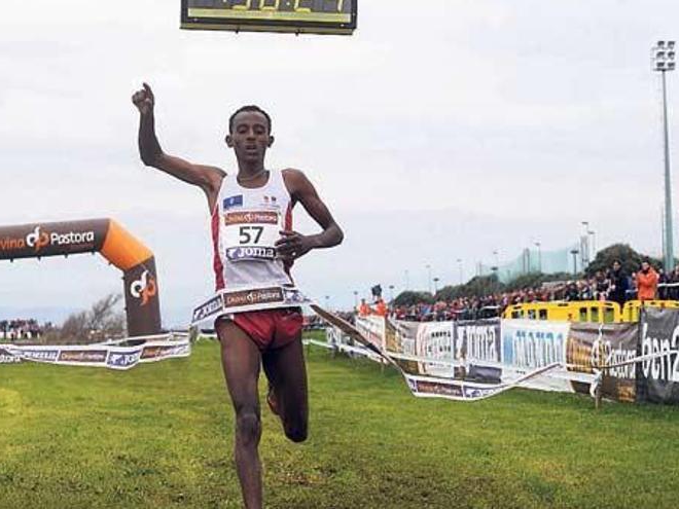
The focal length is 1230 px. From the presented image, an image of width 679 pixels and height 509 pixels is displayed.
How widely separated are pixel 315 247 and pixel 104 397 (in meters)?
13.8

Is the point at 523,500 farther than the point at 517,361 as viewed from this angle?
No

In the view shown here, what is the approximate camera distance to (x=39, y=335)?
6151cm

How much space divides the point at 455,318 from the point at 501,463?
27.1 meters

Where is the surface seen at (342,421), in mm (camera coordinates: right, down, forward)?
(32, 2102, 15480)

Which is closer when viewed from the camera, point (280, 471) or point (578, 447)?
point (280, 471)

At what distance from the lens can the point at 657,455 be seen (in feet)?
38.7

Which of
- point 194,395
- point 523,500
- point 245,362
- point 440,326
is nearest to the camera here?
point 245,362

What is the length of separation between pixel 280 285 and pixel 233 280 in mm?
276

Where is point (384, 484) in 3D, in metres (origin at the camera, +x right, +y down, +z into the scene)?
(0.35, 1.79, 9.53)

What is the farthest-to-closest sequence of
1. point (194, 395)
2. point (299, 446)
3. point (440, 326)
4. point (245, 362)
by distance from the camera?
point (440, 326) > point (194, 395) > point (299, 446) > point (245, 362)

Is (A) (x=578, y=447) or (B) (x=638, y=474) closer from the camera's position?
(B) (x=638, y=474)

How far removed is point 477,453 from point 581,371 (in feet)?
25.6

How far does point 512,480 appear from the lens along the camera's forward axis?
9.83 metres

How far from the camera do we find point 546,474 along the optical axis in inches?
403

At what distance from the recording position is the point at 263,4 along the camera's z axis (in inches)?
453

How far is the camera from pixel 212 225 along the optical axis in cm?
714

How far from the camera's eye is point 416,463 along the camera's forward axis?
36.0ft

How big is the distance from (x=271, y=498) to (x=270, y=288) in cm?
244

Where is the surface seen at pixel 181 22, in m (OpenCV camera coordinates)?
(-1.48, -2.17, 11.42)

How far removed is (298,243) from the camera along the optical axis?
272 inches

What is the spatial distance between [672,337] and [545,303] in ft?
26.2

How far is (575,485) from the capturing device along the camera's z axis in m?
9.56
